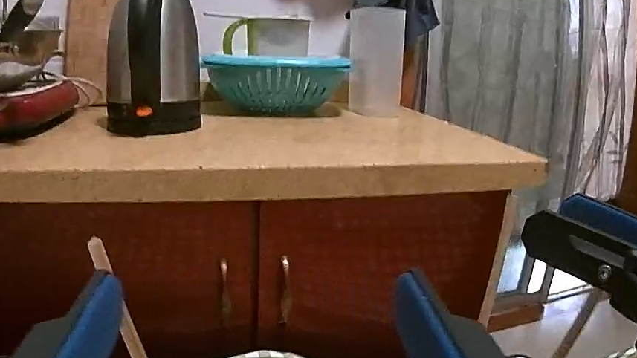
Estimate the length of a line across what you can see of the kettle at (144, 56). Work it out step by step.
Actual size ≈ 13.6 cm
Edges: (107, 57), (199, 55)
Size in pixels = √((199 - 107)² + (57 - 55)²) = 92 px
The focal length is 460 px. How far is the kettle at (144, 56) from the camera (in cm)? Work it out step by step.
Depth = focal length × actual size / size in pixels = 460 × 13.6 / 92 = 68.0 cm
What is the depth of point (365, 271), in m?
0.57
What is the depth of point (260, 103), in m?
0.81
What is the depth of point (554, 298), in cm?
153.8
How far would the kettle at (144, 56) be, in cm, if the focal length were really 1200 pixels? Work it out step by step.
Depth = focal length × actual size / size in pixels = 1200 × 13.6 / 92 = 177.4 cm
